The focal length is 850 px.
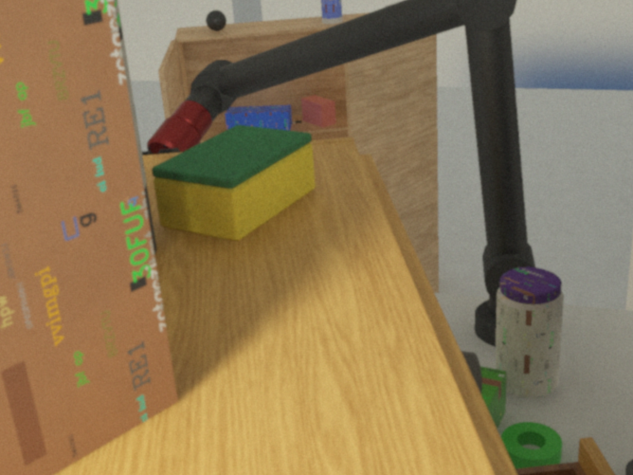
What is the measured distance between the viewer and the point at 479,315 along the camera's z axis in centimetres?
119.0

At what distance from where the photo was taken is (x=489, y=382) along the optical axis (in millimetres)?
998

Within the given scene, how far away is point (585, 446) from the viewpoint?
759 mm

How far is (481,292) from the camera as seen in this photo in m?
2.93

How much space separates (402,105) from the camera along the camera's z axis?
2.51 meters

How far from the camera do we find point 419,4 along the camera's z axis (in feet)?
3.47

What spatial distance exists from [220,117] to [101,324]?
8.237ft

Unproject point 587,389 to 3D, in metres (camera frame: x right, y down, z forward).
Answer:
(0.343, 0.192, 1.074)

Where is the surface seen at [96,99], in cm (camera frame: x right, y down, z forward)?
(-7.3, -4.6, 28.5)

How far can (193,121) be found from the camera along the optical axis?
4.267 feet

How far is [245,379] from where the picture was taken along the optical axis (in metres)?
0.36

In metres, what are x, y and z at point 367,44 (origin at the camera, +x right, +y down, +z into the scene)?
(0.067, -0.256, 1.128)

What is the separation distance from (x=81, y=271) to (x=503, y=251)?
0.89m

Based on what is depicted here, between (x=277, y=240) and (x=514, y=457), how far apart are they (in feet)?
1.87

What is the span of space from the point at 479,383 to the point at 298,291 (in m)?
0.12

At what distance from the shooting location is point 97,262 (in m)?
0.30

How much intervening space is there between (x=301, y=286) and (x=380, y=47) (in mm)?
753
